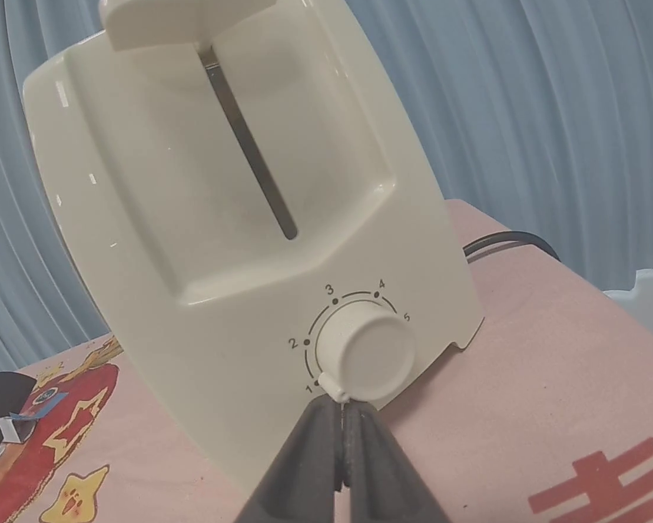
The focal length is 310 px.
Which is closer to the camera if you compare the point at (448, 148) and the point at (212, 109)?
=> the point at (212, 109)
Which is closer to the camera if you compare the point at (385, 266) and the point at (132, 393)?
=> the point at (385, 266)
For this image, determine the depth of the point at (146, 53).
=> 7.0 centimeters
How far back from the lens is the point at (484, 462)?
=> 7.8 centimeters
Find the distance between the point at (68, 191) and the camera.
=> 6.5 centimeters
What is the direct line distance between the point at (68, 191) and the point at (448, 148)?
=> 84.5 centimeters
